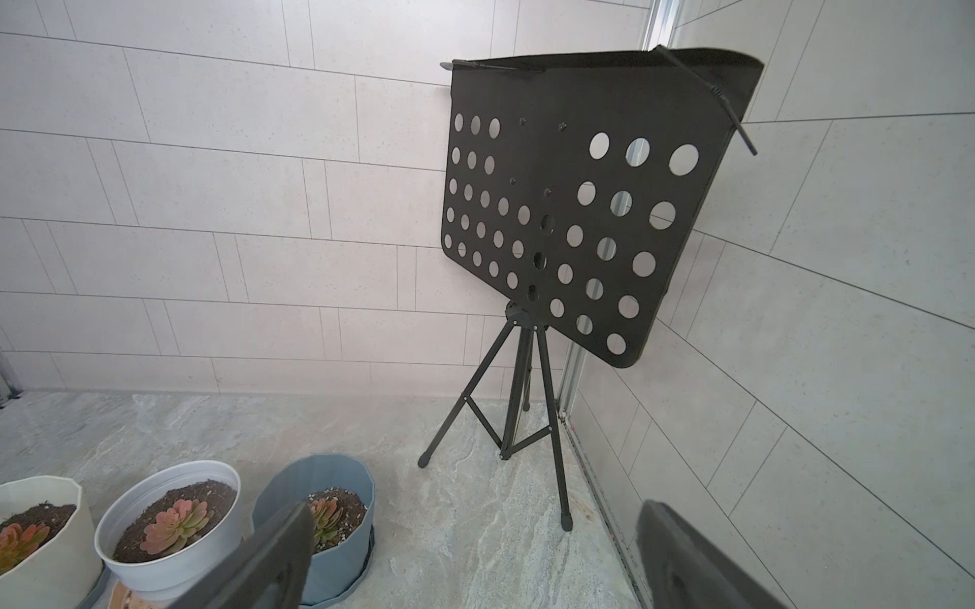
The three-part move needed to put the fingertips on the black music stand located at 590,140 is 12.0 cm right, 8.8 cm up and 33.8 cm forward.
